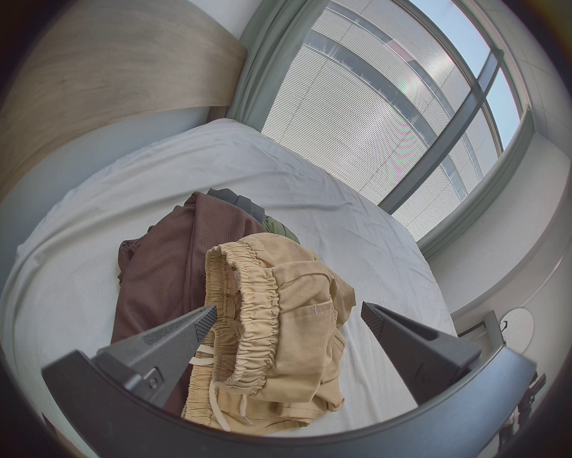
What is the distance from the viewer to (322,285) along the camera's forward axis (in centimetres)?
13.2

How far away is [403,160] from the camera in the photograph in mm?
1121

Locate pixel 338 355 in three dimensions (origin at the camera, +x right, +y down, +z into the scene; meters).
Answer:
(0.084, 0.200, 0.194)

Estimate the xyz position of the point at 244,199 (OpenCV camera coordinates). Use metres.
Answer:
(-0.088, -0.065, 0.320)

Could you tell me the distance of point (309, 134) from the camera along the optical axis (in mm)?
1052

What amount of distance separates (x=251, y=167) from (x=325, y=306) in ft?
1.750

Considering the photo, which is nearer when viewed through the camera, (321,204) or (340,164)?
(321,204)

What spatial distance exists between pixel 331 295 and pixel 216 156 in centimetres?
53.0

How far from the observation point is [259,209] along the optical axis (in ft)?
1.087

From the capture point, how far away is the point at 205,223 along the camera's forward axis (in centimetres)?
22.0

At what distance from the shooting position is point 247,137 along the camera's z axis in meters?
0.745

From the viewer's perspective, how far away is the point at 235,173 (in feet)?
1.515

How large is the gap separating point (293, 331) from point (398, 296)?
0.592m

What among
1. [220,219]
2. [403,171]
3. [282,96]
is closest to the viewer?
[220,219]

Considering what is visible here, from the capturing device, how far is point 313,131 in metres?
1.034

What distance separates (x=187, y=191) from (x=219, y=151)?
277 mm

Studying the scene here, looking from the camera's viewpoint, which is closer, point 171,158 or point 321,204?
point 171,158

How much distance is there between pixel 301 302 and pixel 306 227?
358 millimetres

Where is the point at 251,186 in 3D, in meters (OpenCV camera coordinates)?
(-0.104, -0.130, 0.457)

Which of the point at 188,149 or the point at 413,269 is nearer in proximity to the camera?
the point at 188,149

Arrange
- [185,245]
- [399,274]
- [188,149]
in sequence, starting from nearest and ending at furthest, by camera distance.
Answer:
[185,245] → [188,149] → [399,274]

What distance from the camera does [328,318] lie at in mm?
117

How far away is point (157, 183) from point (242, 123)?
0.878 meters
